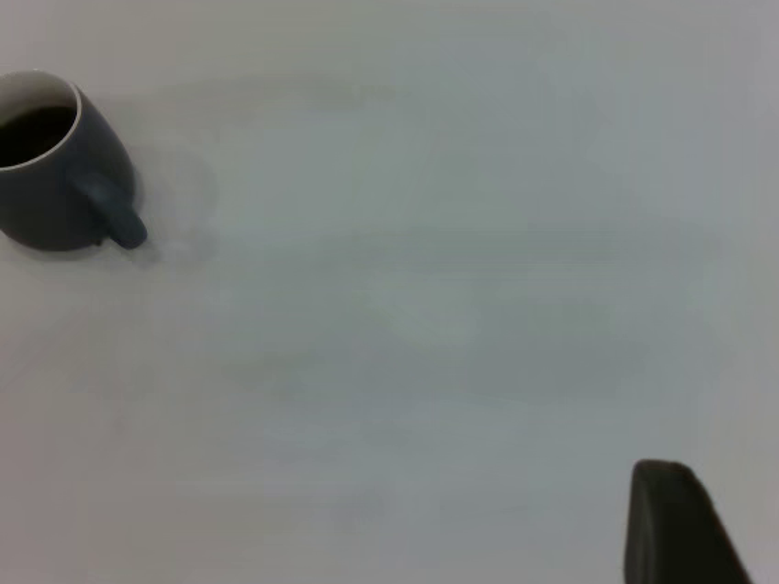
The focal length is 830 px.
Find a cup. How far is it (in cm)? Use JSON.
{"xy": [57, 187], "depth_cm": 50.0}
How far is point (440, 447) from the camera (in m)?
0.493
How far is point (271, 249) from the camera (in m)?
0.559
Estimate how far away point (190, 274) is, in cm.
54.9
